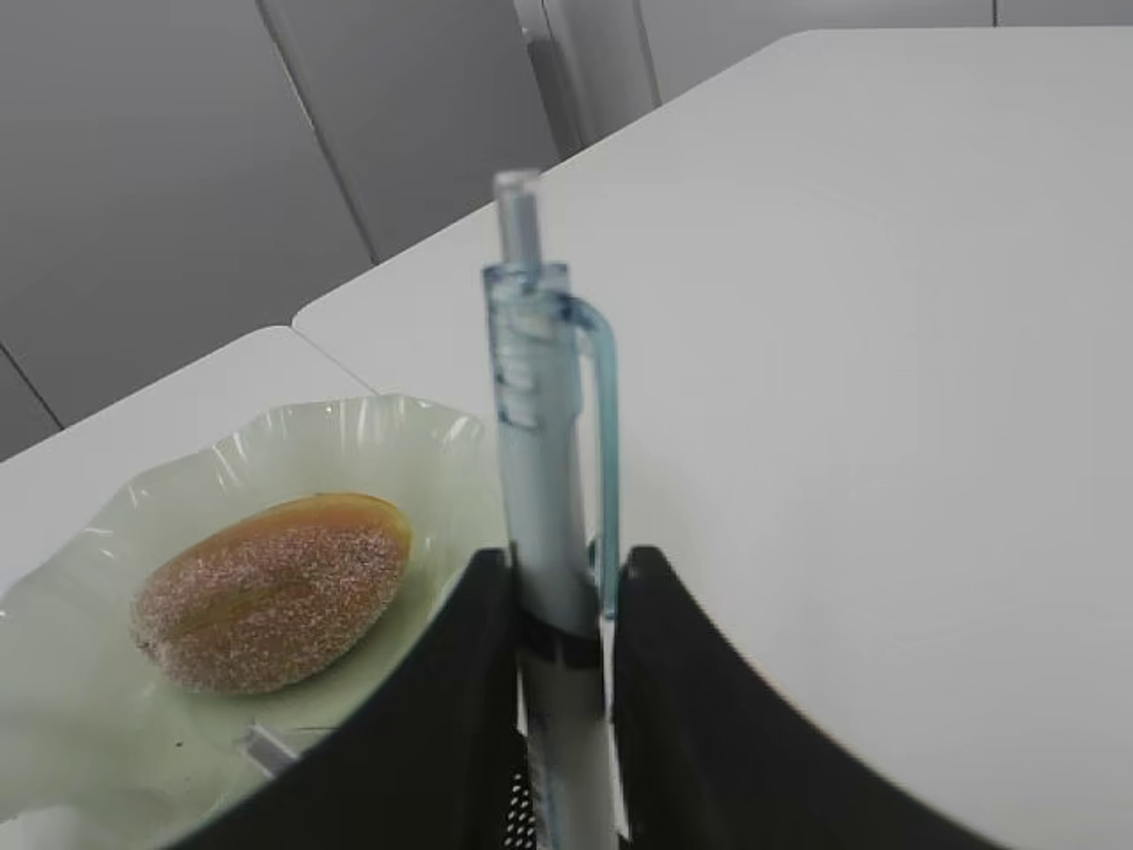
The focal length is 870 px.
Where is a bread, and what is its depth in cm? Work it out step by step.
Location: (271, 590)
Opposite edges: (244, 521), (312, 675)
Apparent size = √((312 - 244)² + (675 - 521)²) = 168 px
Physical size ≈ 6.5 cm
Distance = focal length · physical size / apparent size = 870 · 6.5 / 168 = 33.7 cm
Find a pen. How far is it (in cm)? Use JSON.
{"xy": [540, 445], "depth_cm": 10.4}
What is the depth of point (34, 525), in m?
0.524
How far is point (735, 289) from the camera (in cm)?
51.4
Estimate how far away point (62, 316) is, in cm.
97.1
